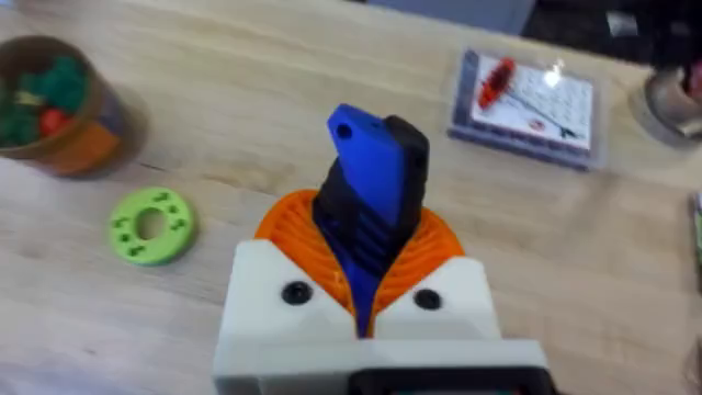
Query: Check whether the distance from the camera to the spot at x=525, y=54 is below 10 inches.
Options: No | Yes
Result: No
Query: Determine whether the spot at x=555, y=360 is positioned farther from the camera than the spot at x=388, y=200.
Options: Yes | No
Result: Yes
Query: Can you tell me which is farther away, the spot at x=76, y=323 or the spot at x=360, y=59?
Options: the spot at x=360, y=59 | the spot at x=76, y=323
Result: the spot at x=360, y=59
